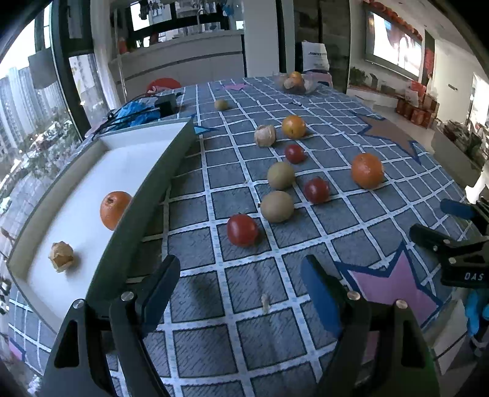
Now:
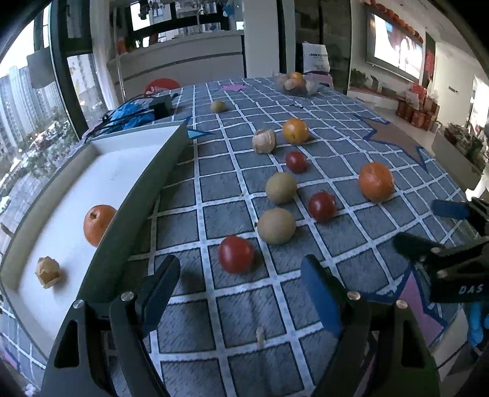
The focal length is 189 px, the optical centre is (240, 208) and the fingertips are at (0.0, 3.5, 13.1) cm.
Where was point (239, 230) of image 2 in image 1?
[244, 211]
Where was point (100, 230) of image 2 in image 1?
[116, 213]
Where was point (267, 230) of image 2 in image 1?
[269, 211]
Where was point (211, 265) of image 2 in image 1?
[220, 241]
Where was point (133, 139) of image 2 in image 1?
[140, 135]
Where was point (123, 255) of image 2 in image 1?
[137, 237]
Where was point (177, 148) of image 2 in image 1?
[185, 143]
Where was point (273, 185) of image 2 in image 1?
[274, 174]
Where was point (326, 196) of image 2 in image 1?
[321, 182]
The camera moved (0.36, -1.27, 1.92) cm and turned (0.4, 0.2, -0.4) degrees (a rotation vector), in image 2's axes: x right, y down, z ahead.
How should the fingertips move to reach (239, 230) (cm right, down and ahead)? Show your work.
Same point in image 1: (244, 211)
Lens distortion: small
Without the rotation = (244, 211) rotated by (-0.4, -0.2, 0.4) degrees = (243, 212)
Parallax in y = 212 - 230 = -18 px
Pixels from centre = 212 - 208 = 4 px
Depth = (focal length * move down - pixels from centre * move ahead) / parallax = (189 * (-1.27) - 4 * 1.92) / (-18) = (-240.03 - 7.68) / (-18) = -247.71 / (-18) = 13.8 cm
Right of the camera = (x - centre x) * depth / focal length = (239 - 240) * 13.8 / 189 = -0.1 cm
Down from the camera = (y - centre y) * depth / focal length = (230 - 208) * 13.8 / 189 = 1.6 cm
Offset = (right, down, depth) - fingertips = (-0.1, 1.6, 13.8) - (0.0, 3.5, 13.1) = (-0.1, -1.9, 0.7) cm
Between the fingers? maybe
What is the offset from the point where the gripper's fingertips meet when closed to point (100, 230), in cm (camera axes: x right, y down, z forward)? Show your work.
Same point in image 1: (116, 213)
Lens distortion: too large to triangulate
Depth: about 11.8 cm
Right of the camera: about -11.1 cm
Down from the camera: about 1.7 cm
Offset = (right, down, depth) - fingertips = (-11.1, 1.7, 11.8) - (0.0, 3.5, 13.1) = (-11.1, -1.8, -1.3) cm
Between the fingers? no
